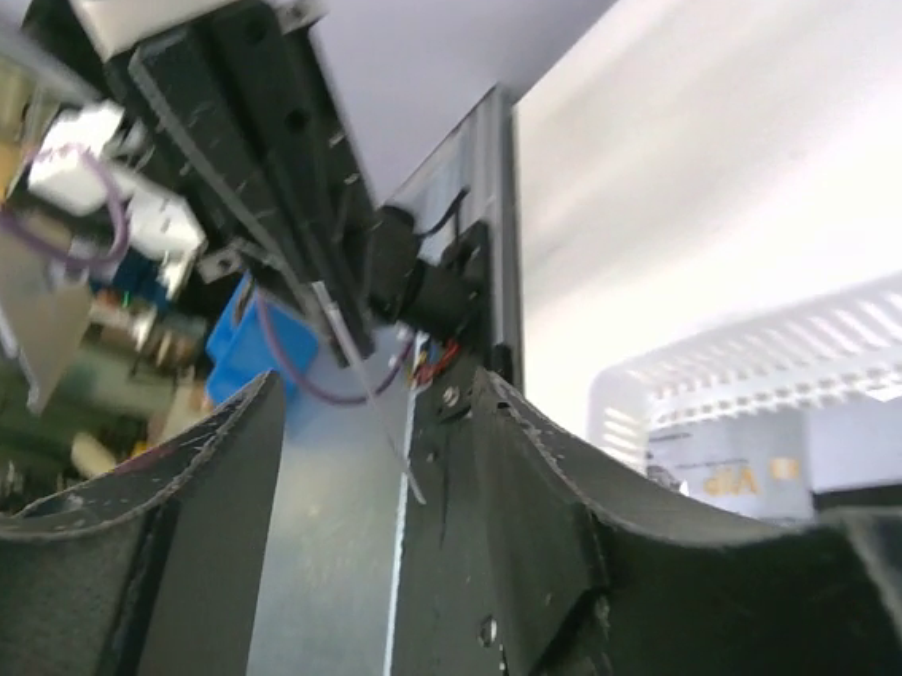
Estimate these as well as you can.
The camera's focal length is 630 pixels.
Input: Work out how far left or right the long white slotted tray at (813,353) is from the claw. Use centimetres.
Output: 19.4 centimetres right.
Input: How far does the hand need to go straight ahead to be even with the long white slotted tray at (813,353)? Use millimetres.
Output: Approximately 80 millimetres.
